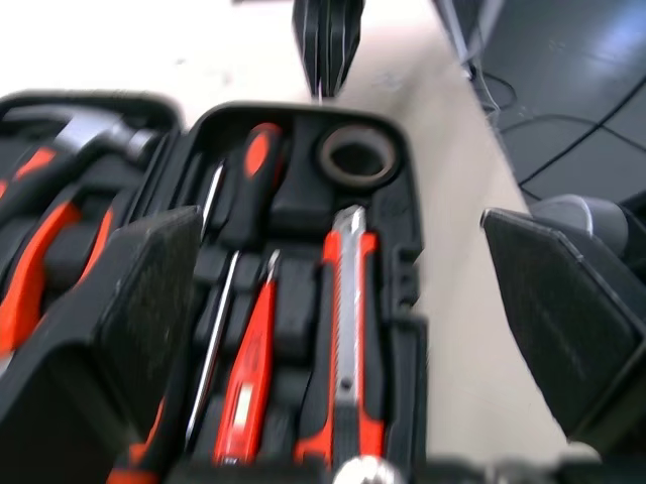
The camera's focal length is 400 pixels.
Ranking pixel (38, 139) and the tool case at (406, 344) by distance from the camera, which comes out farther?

Pixel (38, 139).

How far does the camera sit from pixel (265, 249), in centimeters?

22.6 centimeters.

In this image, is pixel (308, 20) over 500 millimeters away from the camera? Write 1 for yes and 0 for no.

0

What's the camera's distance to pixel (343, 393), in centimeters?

16.8 centimeters.

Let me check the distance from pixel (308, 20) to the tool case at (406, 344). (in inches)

7.4 inches.

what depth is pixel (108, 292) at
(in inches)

2.4 inches.

